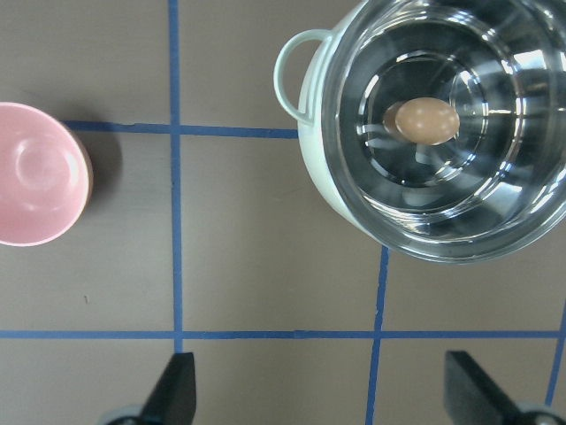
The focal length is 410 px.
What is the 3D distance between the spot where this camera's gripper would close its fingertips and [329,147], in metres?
0.20

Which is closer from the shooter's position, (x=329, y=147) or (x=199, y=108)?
(x=329, y=147)

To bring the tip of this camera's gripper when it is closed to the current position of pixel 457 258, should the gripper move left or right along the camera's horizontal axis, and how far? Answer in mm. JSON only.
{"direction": "right", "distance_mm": 132}

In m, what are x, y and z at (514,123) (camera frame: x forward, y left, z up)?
(0.380, -0.211, 0.082)

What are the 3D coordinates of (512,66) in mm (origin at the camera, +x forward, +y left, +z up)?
(360, -199, 128)

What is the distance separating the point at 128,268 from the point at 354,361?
0.939ft

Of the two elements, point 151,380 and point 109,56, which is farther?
point 151,380

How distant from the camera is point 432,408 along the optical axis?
1.698ft

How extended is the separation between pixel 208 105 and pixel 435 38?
22.7 centimetres

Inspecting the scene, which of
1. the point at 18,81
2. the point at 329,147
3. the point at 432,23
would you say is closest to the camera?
the point at 329,147

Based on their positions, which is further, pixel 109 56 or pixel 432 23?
pixel 109 56

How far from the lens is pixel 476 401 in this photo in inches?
4.76

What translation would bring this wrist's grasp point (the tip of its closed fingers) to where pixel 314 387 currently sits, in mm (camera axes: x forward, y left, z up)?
(339, -22, -156)

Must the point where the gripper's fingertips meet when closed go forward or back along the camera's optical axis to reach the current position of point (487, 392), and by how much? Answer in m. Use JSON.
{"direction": "back", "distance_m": 0.045}

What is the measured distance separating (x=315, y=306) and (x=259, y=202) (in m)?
0.14

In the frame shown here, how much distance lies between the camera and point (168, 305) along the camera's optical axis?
1.524 ft

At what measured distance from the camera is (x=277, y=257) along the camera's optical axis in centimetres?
46.3

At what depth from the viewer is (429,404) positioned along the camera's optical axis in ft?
1.69

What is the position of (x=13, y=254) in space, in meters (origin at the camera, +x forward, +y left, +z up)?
(0.439, 0.295, -0.046)

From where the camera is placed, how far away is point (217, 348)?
18.89 inches

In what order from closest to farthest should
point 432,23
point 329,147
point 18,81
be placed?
point 329,147 → point 432,23 → point 18,81

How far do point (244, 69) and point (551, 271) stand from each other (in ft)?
1.41

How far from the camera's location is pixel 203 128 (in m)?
0.43

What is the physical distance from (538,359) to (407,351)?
0.17 m

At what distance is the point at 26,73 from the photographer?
404 mm

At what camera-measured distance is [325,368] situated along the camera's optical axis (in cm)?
49.5

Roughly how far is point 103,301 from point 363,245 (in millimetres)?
301
